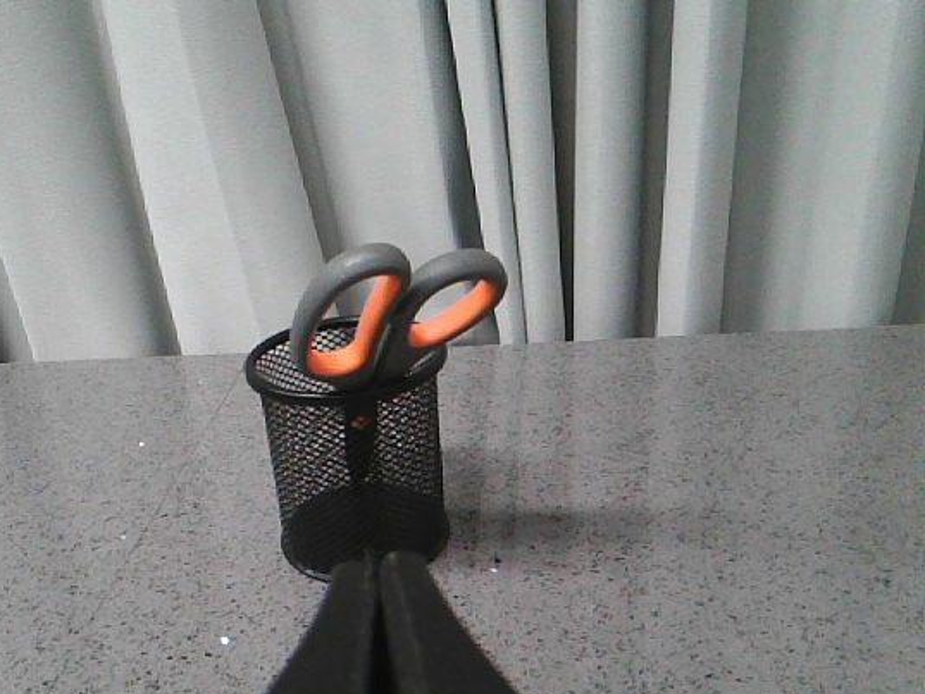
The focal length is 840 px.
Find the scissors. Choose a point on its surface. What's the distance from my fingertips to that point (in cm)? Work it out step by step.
Where the fingertips would meet: at (385, 624), depth ≈ 11.7 cm
Scissors: at (391, 340), depth ≈ 31.0 cm
Forward = object depth - fingertip depth = 31.0 - 11.7 = 19.3 cm
Right of the fingertips ≈ 0.4 cm
Down from the fingertips ≈ -5.2 cm
Distance = √(forward² + right² + down²) = √(19.3² + 0.4² + (-5.2)²) = 20.0 cm
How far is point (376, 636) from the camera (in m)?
0.091
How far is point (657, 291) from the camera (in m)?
0.610
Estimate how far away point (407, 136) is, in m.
0.584
